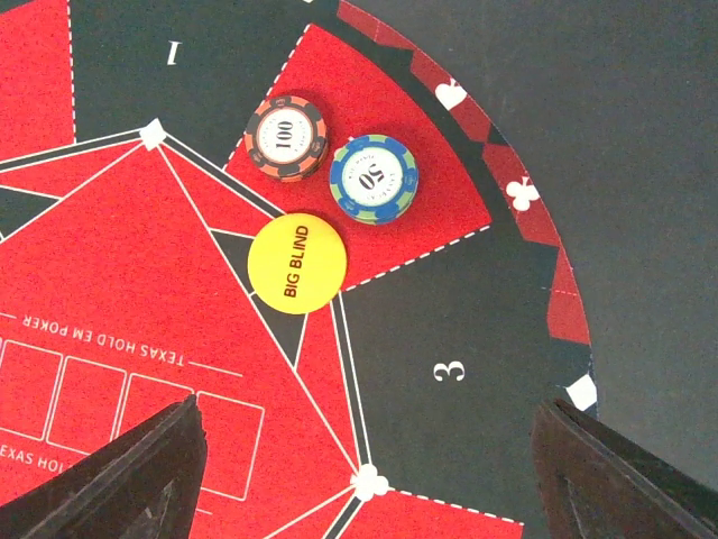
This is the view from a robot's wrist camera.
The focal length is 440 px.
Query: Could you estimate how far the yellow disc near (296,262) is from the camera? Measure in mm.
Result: 210
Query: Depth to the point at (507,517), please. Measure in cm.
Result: 19
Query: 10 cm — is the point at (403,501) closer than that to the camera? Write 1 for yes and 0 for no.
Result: 0
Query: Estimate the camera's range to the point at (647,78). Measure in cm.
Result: 20
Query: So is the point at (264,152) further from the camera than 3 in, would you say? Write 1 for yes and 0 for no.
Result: 1
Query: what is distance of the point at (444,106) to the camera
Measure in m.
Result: 0.21
